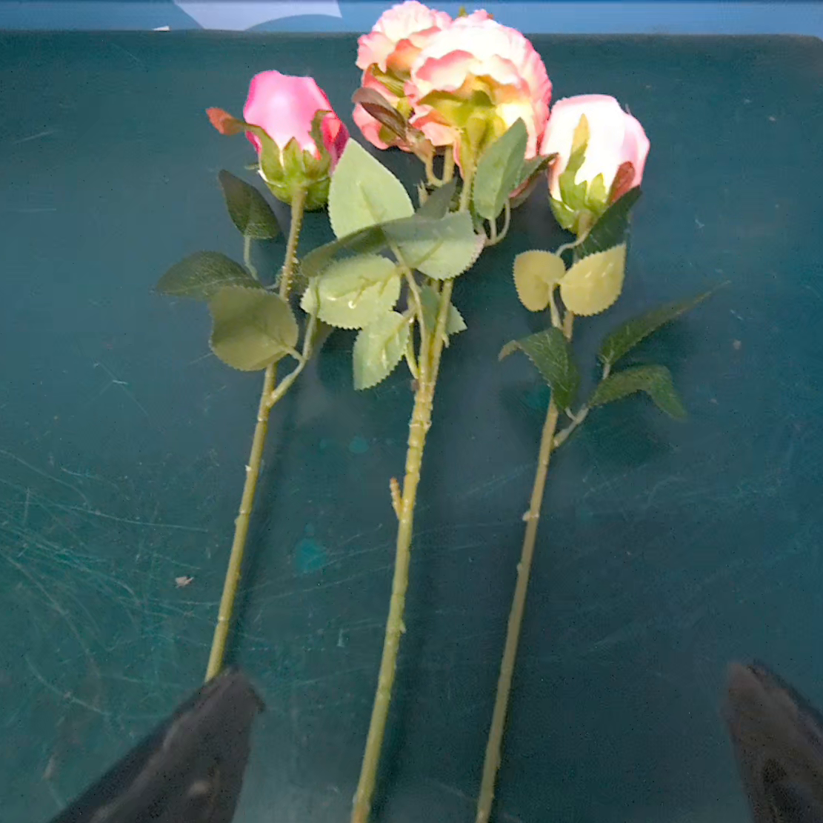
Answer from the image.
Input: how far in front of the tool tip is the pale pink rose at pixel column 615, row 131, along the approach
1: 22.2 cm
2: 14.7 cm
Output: 1: 22.2 cm
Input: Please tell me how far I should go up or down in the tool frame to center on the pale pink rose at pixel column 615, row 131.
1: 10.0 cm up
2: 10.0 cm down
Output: 1: 10.0 cm up
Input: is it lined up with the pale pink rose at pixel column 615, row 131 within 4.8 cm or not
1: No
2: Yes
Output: 1: No
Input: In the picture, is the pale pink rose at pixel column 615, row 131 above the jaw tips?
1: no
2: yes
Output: 2: yes
